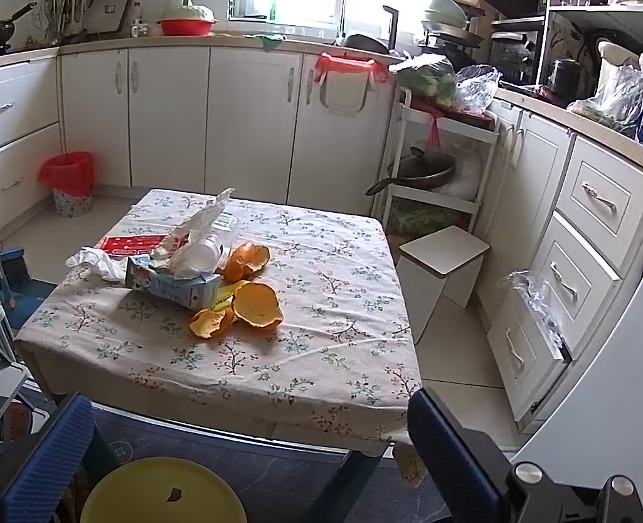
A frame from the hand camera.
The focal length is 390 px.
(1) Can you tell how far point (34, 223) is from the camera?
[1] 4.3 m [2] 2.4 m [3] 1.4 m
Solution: [3]
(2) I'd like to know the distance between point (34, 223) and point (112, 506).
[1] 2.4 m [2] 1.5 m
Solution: [2]
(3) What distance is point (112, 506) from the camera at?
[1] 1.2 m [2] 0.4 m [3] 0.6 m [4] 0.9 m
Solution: [2]
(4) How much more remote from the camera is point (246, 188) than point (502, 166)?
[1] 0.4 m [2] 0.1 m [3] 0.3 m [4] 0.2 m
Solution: [1]
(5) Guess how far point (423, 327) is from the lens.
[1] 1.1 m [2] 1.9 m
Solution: [1]
